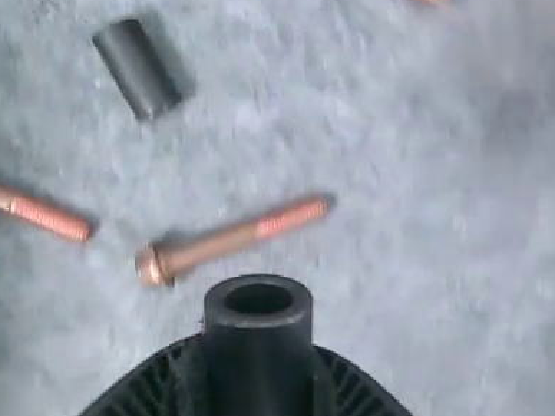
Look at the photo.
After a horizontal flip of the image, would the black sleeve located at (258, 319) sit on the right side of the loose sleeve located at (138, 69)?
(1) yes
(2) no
(2) no

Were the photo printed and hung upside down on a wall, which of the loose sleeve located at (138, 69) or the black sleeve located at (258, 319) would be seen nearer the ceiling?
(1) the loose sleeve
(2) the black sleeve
(2) the black sleeve

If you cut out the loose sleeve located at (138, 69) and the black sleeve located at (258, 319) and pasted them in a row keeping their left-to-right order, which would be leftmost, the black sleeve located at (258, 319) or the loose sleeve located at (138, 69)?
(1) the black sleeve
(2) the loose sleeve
(2) the loose sleeve

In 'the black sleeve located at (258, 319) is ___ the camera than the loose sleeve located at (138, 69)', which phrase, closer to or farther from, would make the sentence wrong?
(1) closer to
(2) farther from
(2) farther from

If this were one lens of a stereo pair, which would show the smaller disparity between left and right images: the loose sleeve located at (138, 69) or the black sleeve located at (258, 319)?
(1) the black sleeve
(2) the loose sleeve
(2) the loose sleeve

